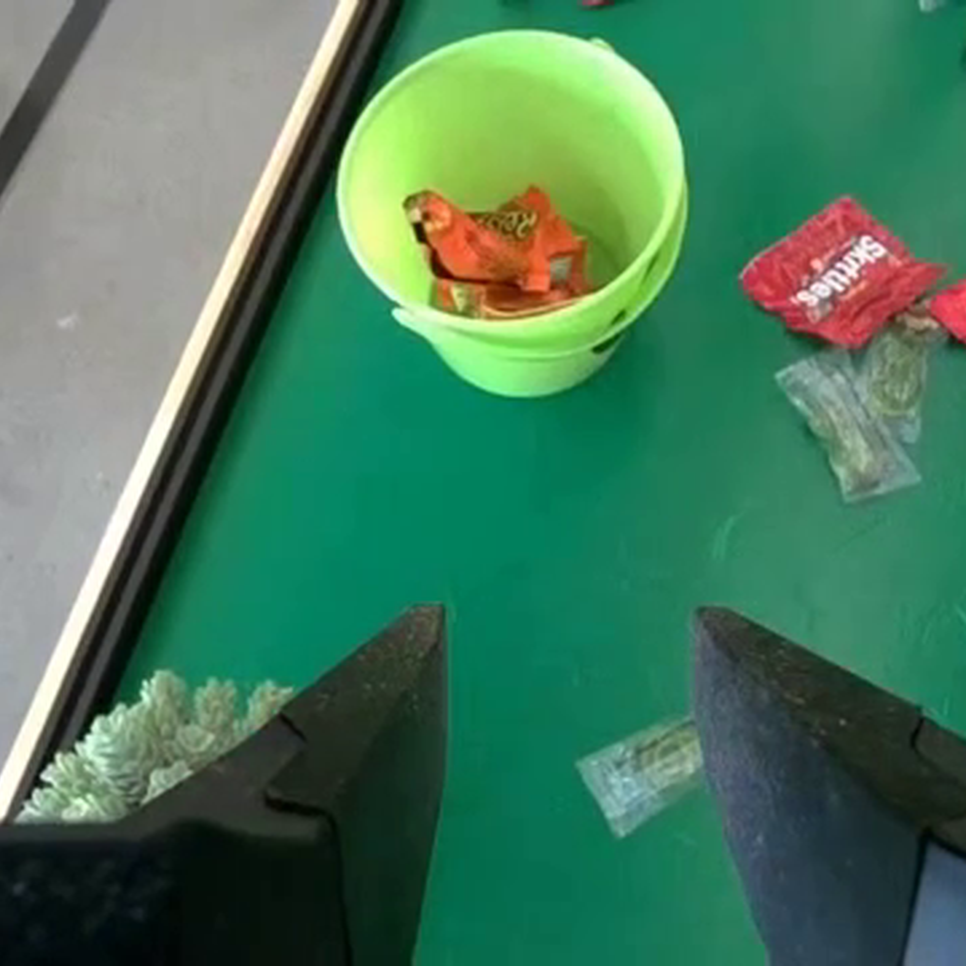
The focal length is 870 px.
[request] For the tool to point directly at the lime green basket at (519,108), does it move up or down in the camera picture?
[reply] up
